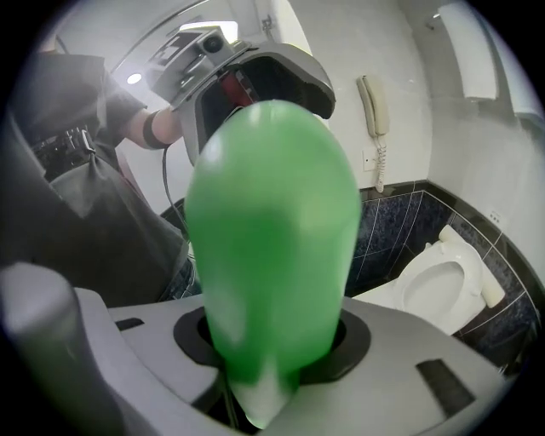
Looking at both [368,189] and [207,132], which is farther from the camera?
[368,189]

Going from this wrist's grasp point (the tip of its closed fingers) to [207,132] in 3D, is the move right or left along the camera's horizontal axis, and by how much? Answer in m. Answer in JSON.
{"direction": "left", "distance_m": 0.040}

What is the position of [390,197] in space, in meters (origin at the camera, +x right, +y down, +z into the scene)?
(0.568, -0.117, 0.493)

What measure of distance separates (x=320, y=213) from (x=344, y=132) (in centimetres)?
50.9

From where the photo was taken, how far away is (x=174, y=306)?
0.180 ft

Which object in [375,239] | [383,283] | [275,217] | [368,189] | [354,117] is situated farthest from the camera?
[383,283]

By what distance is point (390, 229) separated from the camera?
23.60 inches

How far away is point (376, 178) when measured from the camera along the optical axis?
0.440 meters

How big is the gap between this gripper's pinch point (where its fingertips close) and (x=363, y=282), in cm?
121.8

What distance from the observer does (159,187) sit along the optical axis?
3.365 feet

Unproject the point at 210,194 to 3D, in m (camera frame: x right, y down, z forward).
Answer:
(-0.025, -0.011, 0.048)

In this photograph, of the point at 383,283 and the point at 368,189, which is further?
the point at 383,283

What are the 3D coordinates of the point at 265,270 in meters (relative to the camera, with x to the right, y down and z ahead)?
(-0.003, 0.018, 0.044)

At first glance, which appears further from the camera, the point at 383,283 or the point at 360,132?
the point at 383,283

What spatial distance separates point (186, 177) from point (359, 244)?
138.0 cm

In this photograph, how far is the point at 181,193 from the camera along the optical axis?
1.024m

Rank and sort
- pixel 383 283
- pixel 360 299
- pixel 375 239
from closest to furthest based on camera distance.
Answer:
pixel 360 299 → pixel 375 239 → pixel 383 283

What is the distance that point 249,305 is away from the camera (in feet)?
0.149

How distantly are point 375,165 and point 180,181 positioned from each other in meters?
1.351

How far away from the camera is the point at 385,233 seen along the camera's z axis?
61.7 cm

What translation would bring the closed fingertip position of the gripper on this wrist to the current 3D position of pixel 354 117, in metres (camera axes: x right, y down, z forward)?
(0.293, -0.421, 0.228)

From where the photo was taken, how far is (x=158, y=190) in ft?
3.404

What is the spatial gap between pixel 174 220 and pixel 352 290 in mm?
1926

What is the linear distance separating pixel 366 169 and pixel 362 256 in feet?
1.854

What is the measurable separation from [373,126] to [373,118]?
1.05 inches

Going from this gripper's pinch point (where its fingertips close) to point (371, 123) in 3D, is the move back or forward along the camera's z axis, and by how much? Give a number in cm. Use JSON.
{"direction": "forward", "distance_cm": 20.9}

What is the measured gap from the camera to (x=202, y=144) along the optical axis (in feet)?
0.243
